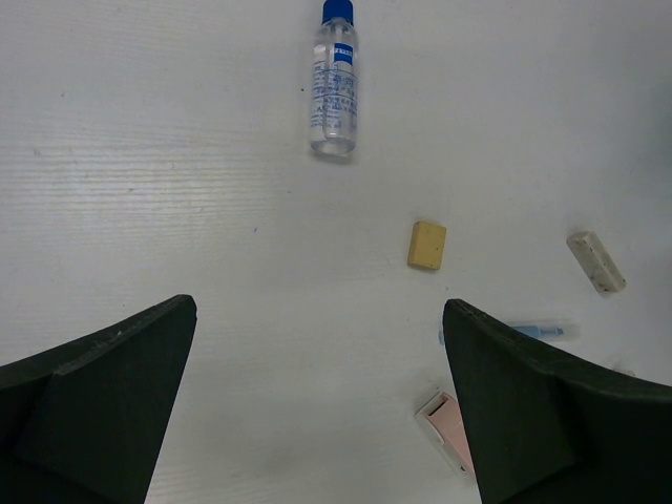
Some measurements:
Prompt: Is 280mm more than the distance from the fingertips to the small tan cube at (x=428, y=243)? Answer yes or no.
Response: Yes

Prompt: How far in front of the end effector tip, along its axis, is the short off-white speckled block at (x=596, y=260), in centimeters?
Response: Approx. 12.4cm

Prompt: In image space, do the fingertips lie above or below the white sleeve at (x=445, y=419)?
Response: Above

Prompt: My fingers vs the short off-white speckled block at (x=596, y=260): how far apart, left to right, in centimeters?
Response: Right by 21.7cm

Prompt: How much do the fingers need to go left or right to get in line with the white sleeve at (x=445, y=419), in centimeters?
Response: Right by 8.1cm

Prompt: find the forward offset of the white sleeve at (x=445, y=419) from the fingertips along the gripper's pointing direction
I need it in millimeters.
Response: Approx. 8mm

